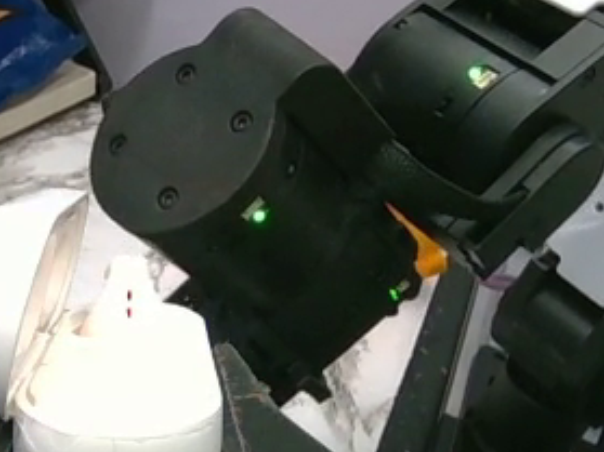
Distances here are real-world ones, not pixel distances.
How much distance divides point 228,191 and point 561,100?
118mm

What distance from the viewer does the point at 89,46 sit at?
2.658ft

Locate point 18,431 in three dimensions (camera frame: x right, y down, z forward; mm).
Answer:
(-33, 24, 96)

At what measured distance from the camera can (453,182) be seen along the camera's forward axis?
279 millimetres

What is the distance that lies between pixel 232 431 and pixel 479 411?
49.8 centimetres

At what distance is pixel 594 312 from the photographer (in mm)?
488

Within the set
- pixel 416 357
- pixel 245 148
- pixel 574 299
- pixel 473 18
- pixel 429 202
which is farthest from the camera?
pixel 416 357

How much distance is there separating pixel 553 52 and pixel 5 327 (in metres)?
0.221

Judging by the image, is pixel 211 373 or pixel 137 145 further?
pixel 137 145

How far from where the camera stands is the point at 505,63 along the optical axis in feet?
0.925

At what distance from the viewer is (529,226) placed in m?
0.282

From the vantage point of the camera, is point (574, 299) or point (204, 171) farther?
point (574, 299)

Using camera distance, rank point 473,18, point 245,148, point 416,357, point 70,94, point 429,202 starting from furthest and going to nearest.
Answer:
point 70,94 > point 416,357 > point 473,18 > point 429,202 > point 245,148

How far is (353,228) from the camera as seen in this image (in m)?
0.261

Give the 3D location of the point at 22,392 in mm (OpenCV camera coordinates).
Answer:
(-34, 20, 98)

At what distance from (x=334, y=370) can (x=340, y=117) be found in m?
0.389

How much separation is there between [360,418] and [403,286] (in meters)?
0.302

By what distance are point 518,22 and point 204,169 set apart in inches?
5.38

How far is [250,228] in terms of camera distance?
0.728ft

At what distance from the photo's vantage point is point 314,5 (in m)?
0.792

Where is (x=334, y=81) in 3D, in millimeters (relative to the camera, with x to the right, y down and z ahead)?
(8, -37, 224)

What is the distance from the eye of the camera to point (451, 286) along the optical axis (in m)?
0.747

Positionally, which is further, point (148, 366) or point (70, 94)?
point (70, 94)
